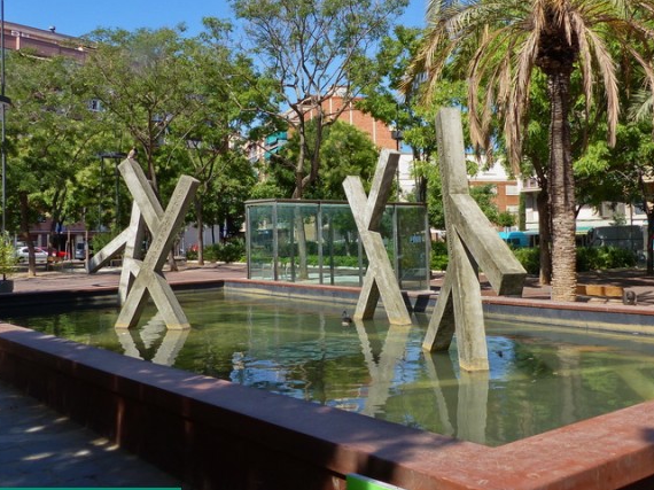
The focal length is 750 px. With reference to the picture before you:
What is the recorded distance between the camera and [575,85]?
1871 centimetres

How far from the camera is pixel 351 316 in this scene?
13149mm

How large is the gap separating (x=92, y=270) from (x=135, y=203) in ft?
9.98

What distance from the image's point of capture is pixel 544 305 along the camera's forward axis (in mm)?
10750

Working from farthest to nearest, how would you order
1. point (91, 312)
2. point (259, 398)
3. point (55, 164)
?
point (55, 164) > point (91, 312) > point (259, 398)

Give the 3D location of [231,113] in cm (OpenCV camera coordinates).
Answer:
(-350, -484, 2758)

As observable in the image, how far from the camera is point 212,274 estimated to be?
29.0 m

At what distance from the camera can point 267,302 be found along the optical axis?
56.6 feet

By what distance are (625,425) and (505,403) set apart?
282 centimetres

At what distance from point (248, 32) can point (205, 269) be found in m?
13.9

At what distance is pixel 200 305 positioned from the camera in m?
16.4

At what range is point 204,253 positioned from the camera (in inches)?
1857

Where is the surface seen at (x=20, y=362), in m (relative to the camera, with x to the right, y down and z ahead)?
(-2.96, 1.12, 7.50)

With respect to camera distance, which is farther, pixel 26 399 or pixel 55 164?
pixel 55 164

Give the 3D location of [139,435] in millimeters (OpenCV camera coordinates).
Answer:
(-1251, 1271, 5179)

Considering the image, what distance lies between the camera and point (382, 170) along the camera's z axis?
1087 centimetres

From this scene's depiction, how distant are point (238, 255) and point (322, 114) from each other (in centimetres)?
1903

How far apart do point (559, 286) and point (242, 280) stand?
8.72 meters

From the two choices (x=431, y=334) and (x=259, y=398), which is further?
(x=431, y=334)

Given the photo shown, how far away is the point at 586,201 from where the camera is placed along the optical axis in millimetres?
27540

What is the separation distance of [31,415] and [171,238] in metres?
4.79

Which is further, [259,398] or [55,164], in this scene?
[55,164]

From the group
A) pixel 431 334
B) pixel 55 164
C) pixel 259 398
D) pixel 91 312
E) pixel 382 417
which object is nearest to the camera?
pixel 259 398
